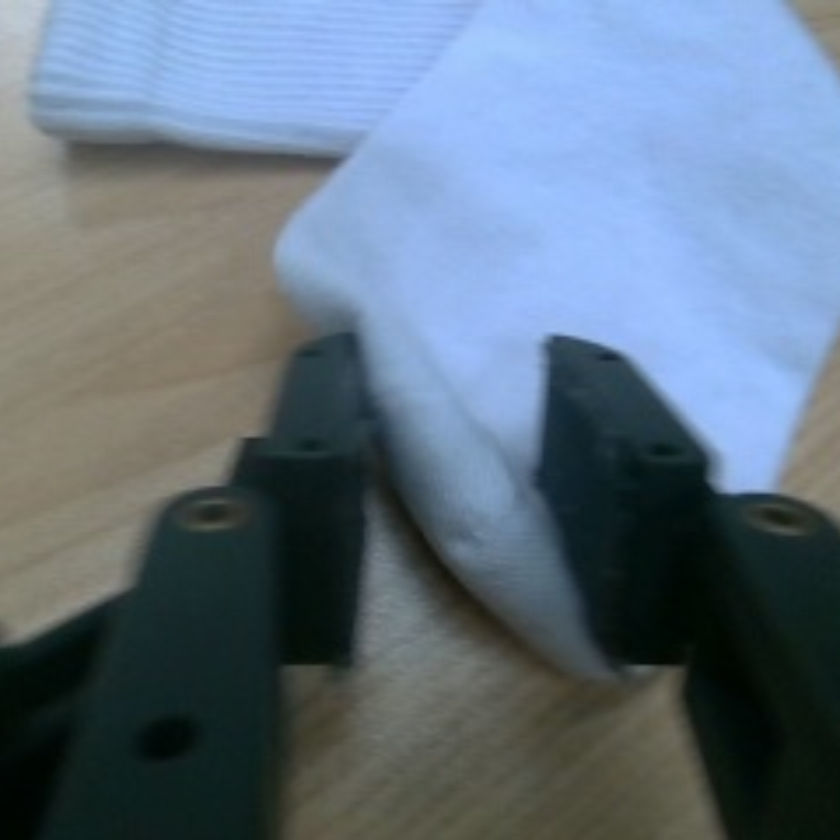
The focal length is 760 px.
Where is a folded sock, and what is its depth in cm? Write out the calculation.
Position in the image: (607, 264)
Opposite edges: (406, 95), (789, 444)
Size in the image = √((789 − 406)² + (444 − 95)²) = 518 px
Actual size ≈ 8.4 cm
Depth = focal length × actual size ÷ size in the image = 760 × 8.4 ÷ 518 = 12.3 cm
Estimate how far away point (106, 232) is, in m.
0.127
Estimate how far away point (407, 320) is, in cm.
10.3
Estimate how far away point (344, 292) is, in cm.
10.2
